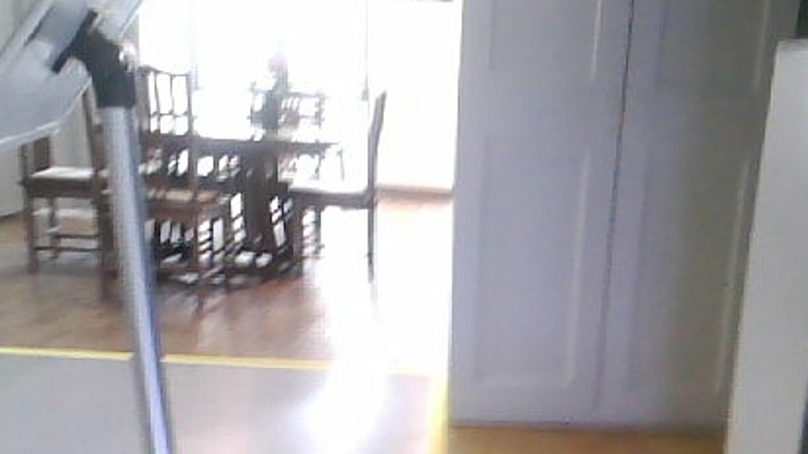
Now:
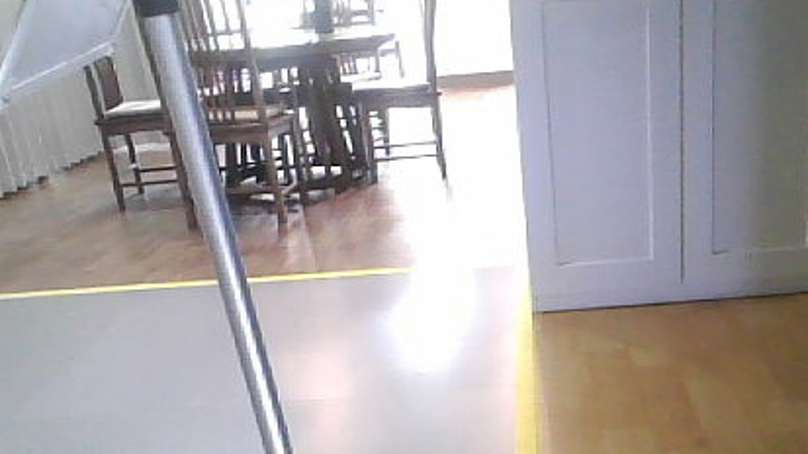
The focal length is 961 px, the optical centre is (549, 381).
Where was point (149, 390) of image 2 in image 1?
out of view
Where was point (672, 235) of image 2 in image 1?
[590, 363]
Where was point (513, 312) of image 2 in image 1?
[427, 420]
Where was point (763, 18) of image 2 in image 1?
[694, 174]
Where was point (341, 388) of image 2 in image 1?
out of view
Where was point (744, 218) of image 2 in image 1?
[660, 355]
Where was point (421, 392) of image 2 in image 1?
out of view
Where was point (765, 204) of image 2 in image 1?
[681, 345]
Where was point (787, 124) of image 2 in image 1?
[707, 273]
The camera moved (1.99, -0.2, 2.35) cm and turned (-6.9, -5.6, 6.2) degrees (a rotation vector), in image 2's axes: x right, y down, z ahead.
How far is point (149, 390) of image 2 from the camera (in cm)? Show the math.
Match in image 1: out of view, so can't triangulate
Depth ≈ 238.6 cm
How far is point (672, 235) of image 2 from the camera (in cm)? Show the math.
Match in image 1: (590, 363)
Lens distortion: small
Without the rotation = (590, 363) rotated by (6.9, 5.6, -6.2) degrees = (677, 236)
Parallax in x = 677 − 672 = 5 px, too small to triangulate
Depth ≈ 274.4 cm
